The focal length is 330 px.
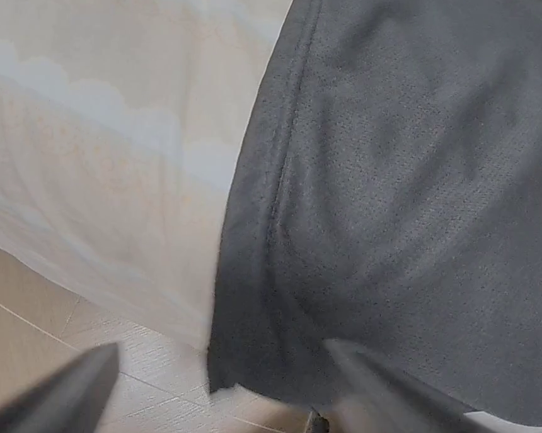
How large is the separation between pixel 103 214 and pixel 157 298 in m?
0.053

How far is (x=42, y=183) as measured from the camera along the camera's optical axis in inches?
4.44

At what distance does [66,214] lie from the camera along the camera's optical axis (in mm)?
120

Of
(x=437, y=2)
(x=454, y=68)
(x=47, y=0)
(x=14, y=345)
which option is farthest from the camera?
(x=14, y=345)

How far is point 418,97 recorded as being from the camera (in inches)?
5.60

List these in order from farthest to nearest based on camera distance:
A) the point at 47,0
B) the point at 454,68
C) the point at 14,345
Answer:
the point at 14,345, the point at 454,68, the point at 47,0

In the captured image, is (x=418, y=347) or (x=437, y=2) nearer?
(x=418, y=347)

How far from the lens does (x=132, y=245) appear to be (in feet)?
0.389

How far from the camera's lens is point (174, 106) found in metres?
0.113

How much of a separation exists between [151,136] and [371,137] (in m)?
0.085

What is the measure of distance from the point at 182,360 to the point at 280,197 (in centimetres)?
42.7

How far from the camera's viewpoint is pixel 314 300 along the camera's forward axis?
116 mm

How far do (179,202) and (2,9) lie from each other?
0.135 meters

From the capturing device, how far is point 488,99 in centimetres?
15.4

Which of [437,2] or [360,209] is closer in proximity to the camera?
[360,209]

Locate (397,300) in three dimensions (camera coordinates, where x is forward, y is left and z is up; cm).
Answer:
(11.6, -4.6, -3.1)

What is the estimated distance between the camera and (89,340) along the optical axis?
43.0cm

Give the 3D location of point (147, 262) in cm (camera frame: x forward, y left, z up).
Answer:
(12.2, 4.8, -1.9)

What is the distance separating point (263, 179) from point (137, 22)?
9.0cm

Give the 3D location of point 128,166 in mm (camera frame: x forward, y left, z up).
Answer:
(108, 50, 17)

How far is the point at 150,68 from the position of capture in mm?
115

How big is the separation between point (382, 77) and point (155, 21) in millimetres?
107
